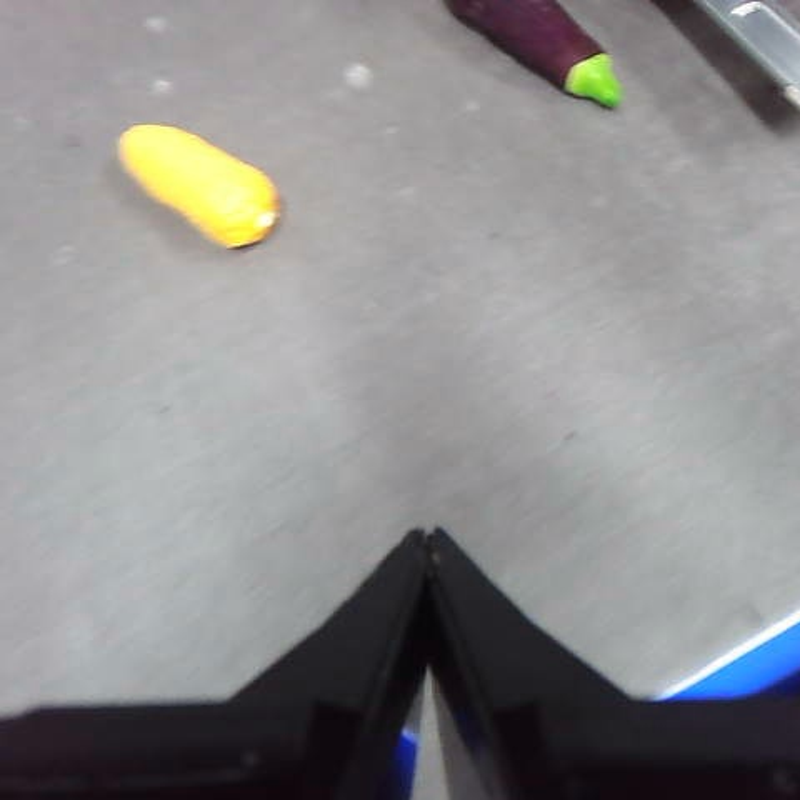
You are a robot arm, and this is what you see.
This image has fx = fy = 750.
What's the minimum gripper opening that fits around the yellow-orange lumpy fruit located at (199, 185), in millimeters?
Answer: Just about 47 millimeters.
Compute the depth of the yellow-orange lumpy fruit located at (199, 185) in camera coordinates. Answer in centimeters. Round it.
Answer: 46 centimeters from the camera.
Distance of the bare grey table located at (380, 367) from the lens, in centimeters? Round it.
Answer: Approximately 42 centimeters.
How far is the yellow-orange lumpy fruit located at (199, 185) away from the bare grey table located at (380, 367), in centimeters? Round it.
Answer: It comes to 16 centimeters.
